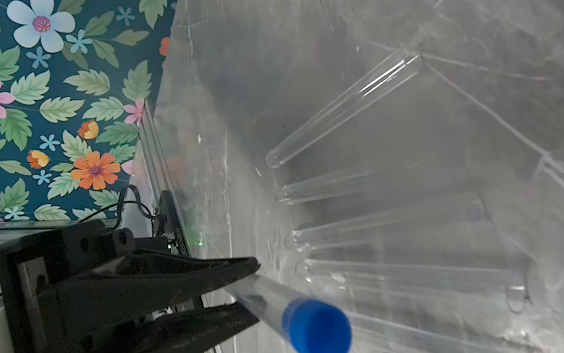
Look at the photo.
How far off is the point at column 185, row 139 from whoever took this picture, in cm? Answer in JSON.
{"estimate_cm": 49.9}

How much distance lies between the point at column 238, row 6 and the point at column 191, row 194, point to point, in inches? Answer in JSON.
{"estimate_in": 8.3}

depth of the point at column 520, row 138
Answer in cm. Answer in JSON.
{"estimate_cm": 16.7}

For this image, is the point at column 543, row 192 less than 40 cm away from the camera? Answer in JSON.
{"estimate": true}

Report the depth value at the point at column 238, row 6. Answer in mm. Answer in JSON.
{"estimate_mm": 388}

